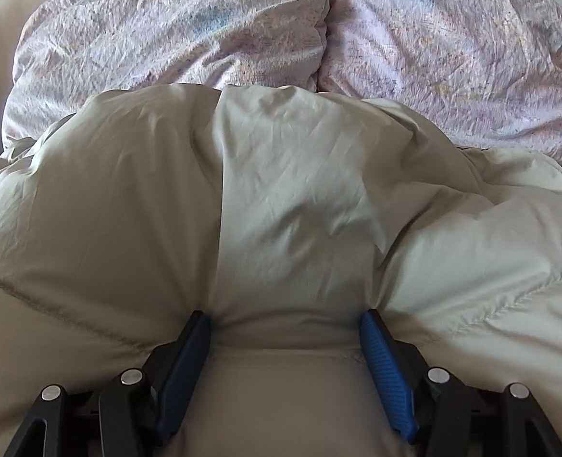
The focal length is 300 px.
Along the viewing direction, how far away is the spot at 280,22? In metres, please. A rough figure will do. 0.30 m.
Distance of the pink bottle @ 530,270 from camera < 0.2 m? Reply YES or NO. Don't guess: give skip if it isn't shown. skip
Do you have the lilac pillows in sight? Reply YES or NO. YES.
